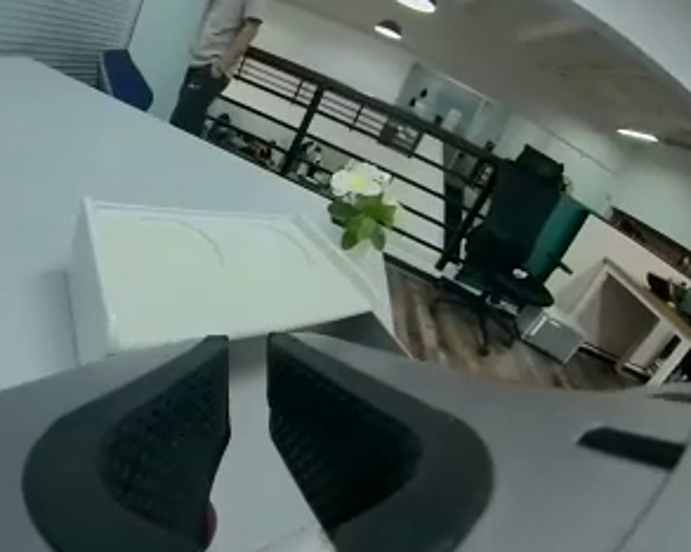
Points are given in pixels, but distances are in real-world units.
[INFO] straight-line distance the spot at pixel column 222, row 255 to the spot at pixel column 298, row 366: 20.0 cm
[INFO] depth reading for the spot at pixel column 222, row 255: 28.1 cm
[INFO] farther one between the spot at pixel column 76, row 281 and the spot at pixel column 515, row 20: the spot at pixel column 515, row 20
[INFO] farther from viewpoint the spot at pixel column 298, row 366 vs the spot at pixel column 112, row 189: the spot at pixel column 112, row 189
